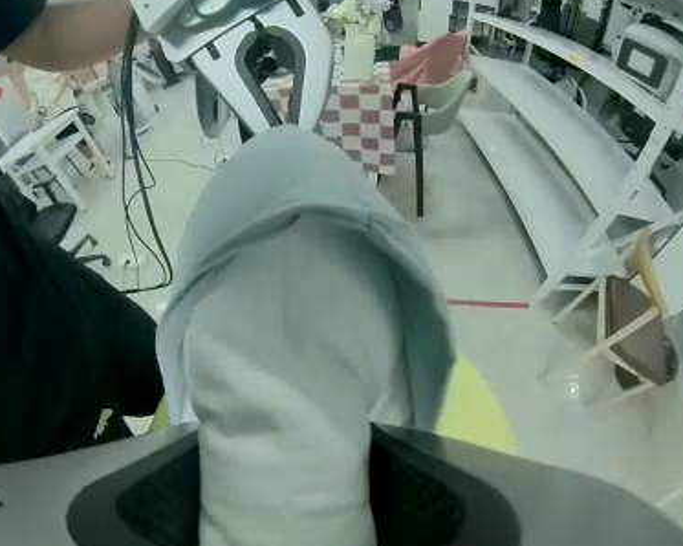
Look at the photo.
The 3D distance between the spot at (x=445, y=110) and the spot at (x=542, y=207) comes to 0.88 m.
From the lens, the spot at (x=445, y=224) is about 1.70 m away.
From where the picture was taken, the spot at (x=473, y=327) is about 1.30 m away.
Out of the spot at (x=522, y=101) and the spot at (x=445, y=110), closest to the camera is the spot at (x=445, y=110).
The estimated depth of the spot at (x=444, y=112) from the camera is 1.25 m.
